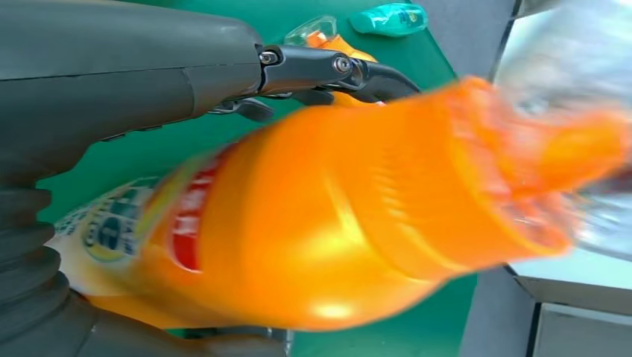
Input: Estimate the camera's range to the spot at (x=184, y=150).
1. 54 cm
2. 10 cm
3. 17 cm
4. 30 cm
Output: 4
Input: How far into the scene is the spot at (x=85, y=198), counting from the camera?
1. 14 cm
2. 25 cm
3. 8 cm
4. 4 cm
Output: 2
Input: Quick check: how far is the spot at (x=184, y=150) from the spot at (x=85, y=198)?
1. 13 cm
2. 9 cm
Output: 2
